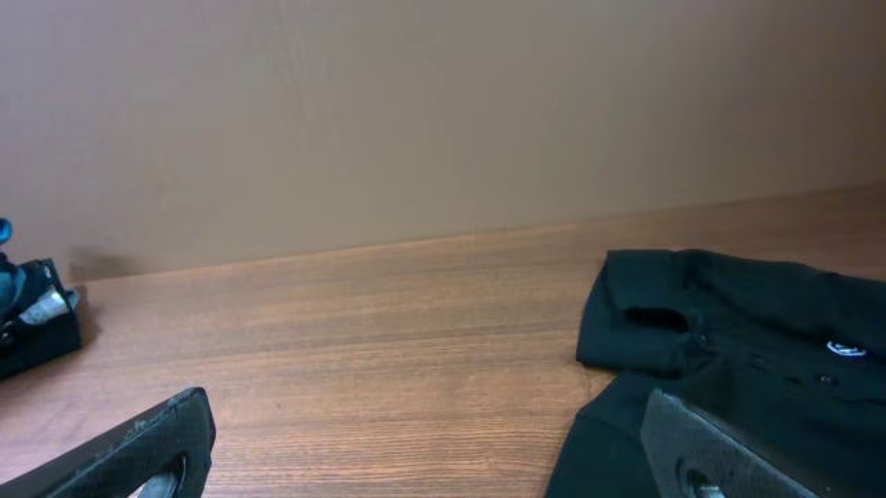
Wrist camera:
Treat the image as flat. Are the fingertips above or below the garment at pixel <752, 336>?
below
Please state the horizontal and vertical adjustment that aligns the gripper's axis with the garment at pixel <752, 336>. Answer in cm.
25 centimetres to the right; 14 centimetres down
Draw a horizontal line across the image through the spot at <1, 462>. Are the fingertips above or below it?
above
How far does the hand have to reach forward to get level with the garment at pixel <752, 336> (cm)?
22 centimetres
